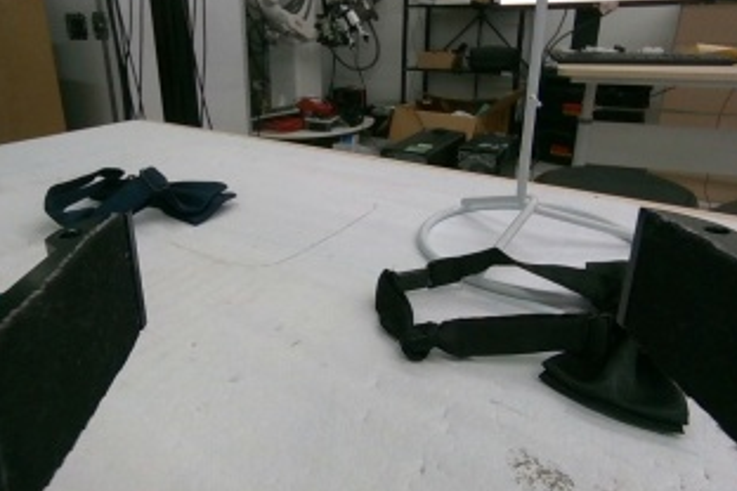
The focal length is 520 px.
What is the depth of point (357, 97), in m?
3.36
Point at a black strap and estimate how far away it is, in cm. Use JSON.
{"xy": [187, 199], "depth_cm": 36.8}
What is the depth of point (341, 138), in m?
3.09
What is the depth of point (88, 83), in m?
2.23
